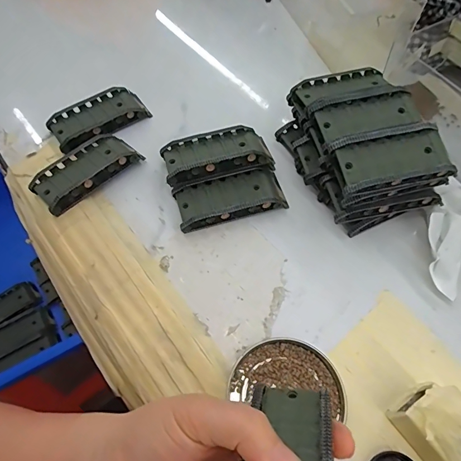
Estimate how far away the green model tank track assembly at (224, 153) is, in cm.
34.8
